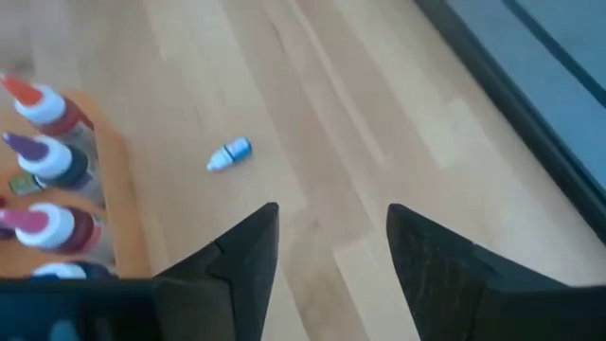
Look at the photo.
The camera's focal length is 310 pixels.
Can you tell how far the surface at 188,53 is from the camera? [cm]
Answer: 37.1 cm.
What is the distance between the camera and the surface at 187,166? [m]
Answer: 0.316 m.
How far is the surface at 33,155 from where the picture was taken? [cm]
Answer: 20.9 cm.
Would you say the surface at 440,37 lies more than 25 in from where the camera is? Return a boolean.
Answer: False
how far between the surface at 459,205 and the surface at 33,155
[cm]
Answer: 35.7 cm.
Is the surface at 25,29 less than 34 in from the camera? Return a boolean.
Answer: True
